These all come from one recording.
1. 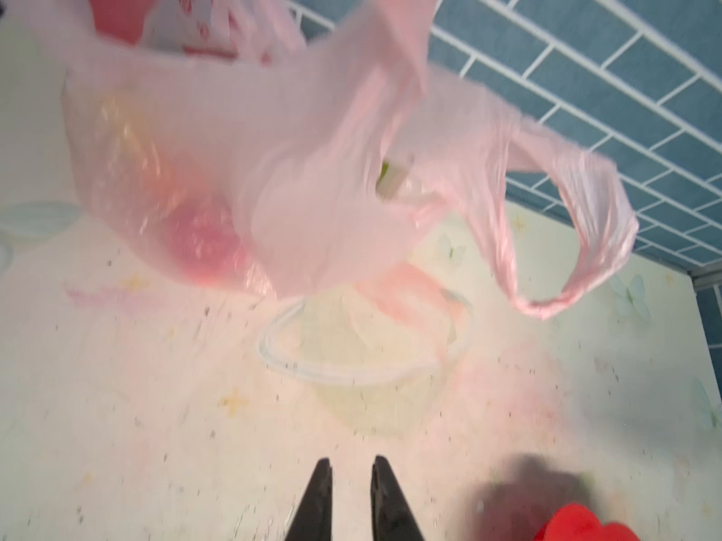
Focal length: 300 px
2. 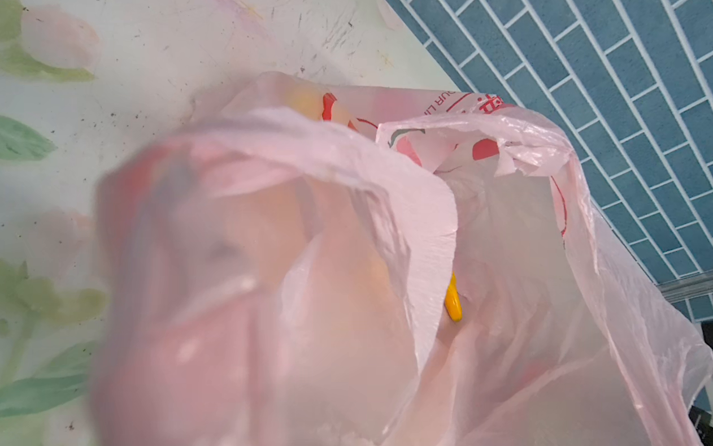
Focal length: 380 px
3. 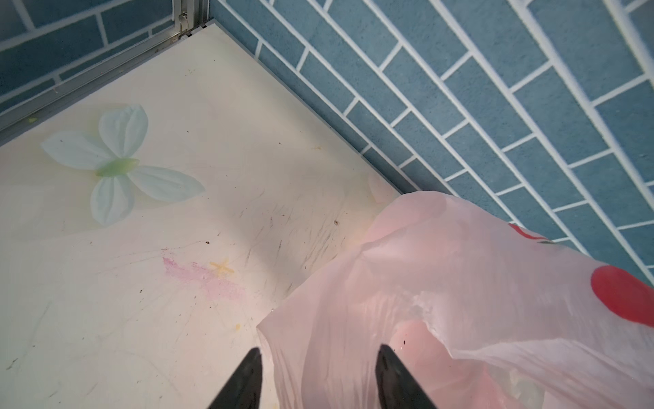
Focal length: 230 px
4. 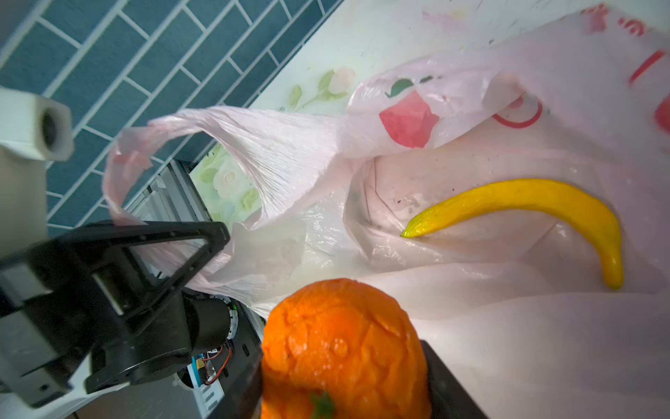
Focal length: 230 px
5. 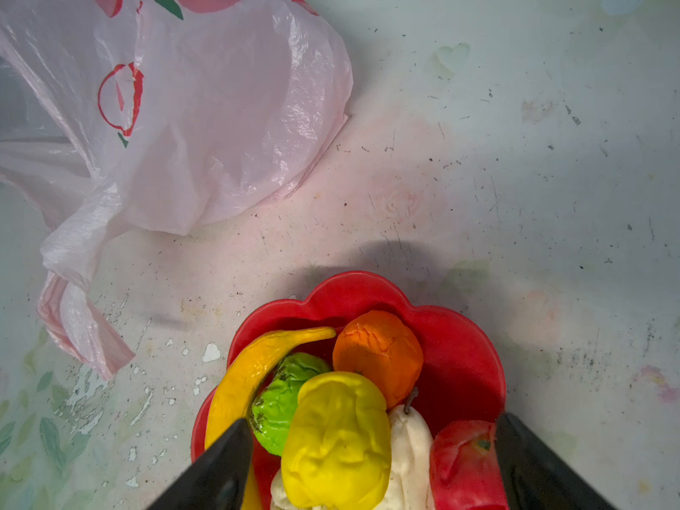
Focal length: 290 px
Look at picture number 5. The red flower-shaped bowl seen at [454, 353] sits twenty centimetres from the camera.
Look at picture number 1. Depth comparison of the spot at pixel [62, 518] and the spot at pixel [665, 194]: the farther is the spot at pixel [665, 194].
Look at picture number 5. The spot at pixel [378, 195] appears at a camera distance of twenty-nine centimetres.
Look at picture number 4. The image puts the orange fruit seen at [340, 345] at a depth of seven centimetres.
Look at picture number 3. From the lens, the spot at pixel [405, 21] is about twenty-five centimetres away.
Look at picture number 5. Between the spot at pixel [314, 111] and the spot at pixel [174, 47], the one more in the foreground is the spot at pixel [174, 47].
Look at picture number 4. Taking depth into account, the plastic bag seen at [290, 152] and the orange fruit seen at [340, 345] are twelve centimetres apart.
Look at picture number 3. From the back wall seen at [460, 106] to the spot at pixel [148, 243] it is thirty-seven centimetres.
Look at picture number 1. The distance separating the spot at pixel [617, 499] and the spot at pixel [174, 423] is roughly fifty-six centimetres.
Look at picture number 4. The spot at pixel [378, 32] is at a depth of thirty-seven centimetres.
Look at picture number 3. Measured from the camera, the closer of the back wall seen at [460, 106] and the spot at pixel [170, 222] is the spot at pixel [170, 222].
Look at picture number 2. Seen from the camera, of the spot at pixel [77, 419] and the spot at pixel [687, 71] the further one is the spot at pixel [687, 71].
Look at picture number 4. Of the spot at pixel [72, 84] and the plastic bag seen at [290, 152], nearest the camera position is the plastic bag seen at [290, 152].
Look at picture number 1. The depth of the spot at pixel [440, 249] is forty-two centimetres.
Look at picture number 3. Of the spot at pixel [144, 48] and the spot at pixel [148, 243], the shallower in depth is the spot at pixel [148, 243].
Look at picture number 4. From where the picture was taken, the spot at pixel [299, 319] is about eight centimetres away.
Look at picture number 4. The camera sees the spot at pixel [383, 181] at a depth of thirty-one centimetres.
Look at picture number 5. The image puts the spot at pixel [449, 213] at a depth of twenty-six centimetres.
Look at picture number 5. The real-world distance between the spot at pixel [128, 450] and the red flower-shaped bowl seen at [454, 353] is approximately thirty-five centimetres.
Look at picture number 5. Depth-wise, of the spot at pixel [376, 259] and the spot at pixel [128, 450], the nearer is the spot at pixel [376, 259].
